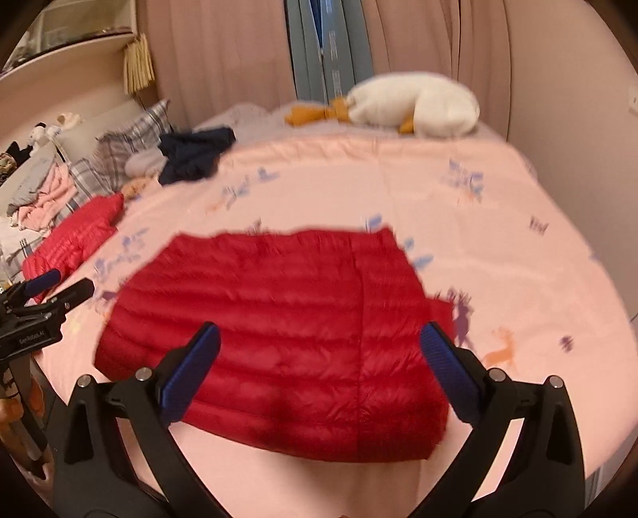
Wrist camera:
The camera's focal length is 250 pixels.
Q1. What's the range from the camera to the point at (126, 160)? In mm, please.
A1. 851

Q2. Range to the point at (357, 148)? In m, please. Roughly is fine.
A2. 0.67

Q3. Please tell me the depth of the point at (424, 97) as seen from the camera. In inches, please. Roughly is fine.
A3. 24

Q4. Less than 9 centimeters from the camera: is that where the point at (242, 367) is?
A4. No.

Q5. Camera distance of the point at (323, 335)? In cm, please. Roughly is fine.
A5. 20

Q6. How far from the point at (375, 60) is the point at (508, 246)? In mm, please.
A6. 1232

